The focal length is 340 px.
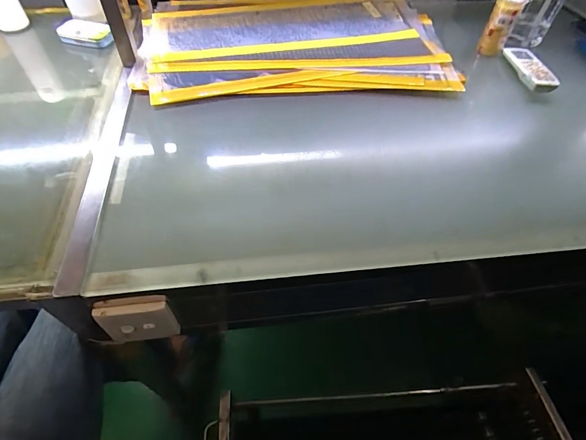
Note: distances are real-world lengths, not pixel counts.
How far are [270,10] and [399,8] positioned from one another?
31.9 cm

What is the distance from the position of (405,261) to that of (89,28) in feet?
2.362

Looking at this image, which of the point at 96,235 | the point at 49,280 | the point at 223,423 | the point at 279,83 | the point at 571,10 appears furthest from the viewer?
the point at 571,10

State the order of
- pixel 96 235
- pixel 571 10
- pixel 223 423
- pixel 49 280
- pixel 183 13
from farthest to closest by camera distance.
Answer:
pixel 571 10 → pixel 183 13 → pixel 223 423 → pixel 96 235 → pixel 49 280

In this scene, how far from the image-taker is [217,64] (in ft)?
2.153

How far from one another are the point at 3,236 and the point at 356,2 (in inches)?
42.20

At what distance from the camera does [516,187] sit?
3.515 ft

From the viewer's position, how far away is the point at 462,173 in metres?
1.064

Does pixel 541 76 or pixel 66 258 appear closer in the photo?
pixel 66 258

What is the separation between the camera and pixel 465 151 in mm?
996

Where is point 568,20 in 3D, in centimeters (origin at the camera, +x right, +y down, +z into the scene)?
(65.9, -47.8, 84.9)

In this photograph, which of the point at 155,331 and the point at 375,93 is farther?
the point at 375,93

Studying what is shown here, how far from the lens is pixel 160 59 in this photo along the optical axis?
0.657 meters

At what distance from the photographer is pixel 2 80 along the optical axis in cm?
72.1

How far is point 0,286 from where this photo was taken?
1.252 ft

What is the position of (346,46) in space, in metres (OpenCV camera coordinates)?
(0.116, -0.376, 0.751)

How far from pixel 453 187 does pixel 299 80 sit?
0.683 meters

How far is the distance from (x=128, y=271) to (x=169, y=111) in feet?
1.090

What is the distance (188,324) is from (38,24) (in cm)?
71.8

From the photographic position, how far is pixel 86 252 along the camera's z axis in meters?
0.413

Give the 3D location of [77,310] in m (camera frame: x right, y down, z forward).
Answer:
(-0.259, 0.109, 0.405)

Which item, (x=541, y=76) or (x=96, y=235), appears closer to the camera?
(x=96, y=235)

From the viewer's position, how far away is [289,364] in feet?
3.456
